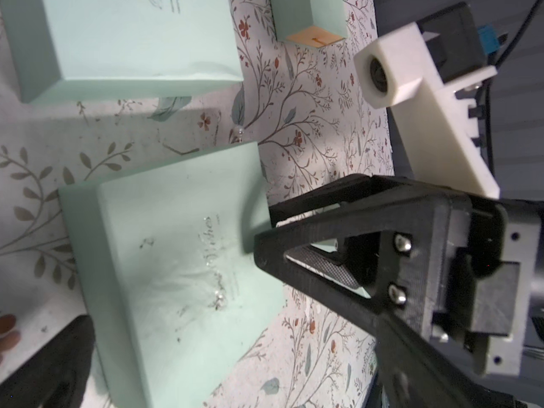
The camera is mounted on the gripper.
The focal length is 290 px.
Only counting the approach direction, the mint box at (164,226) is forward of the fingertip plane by 2.5 centimeters.
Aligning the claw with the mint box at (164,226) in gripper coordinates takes 2.6 centimeters to the left and 2.0 centimeters up.
